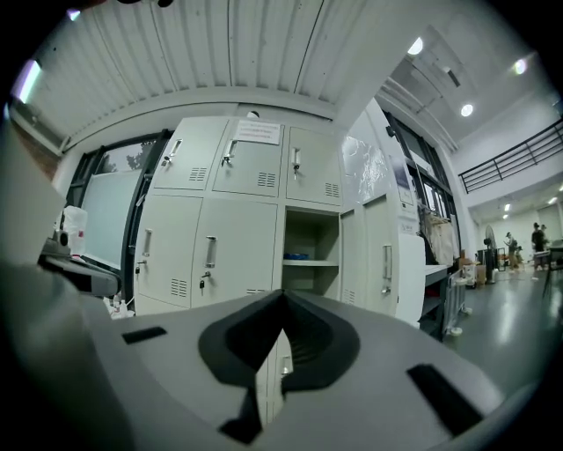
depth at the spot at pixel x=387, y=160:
135.7cm
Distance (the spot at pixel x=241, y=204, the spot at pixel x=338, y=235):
46.6cm
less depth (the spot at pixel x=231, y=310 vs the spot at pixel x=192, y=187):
The spot at pixel x=231, y=310
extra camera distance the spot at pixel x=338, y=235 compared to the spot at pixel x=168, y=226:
20.5cm
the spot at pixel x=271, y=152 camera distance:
55.5cm
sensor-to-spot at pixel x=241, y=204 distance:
48.7cm
